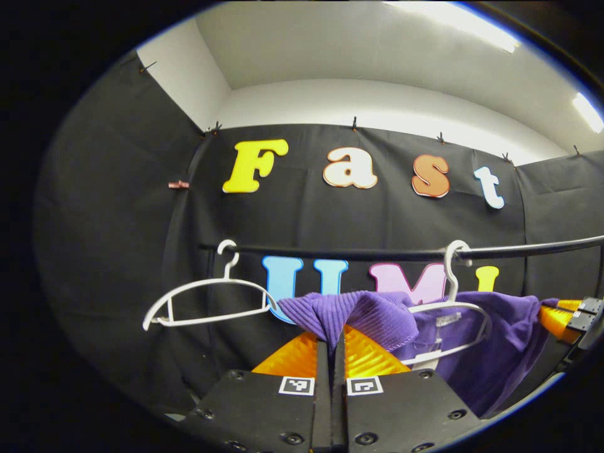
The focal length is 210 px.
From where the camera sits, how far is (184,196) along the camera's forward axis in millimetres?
936

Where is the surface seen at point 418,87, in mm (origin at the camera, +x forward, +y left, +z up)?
(1418, -1206, 1798)

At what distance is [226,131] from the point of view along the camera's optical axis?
114.8 centimetres

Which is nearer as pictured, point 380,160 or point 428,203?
point 428,203

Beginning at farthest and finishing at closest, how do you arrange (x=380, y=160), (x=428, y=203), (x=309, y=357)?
(x=380, y=160)
(x=428, y=203)
(x=309, y=357)

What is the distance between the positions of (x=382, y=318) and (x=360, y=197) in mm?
765

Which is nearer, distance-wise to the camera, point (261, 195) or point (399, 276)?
point (399, 276)

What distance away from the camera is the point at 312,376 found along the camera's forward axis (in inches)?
2.62

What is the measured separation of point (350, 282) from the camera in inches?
27.19

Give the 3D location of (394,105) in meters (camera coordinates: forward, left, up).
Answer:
(1.316, -0.760, 1.221)

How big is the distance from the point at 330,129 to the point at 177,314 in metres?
1.339

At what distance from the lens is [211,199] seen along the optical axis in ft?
3.073

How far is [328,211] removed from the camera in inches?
32.50

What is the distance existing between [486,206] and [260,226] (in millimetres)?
1083

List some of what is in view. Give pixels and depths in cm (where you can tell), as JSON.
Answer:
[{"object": "purple garment", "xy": [382, 321], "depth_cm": 11.8}, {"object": "white hanger", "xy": [457, 308]}, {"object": "rail", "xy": [407, 253], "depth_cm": 23.6}]

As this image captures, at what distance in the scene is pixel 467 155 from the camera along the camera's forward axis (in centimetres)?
78.3

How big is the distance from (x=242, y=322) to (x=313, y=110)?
65.76 inches

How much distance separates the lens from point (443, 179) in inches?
30.51
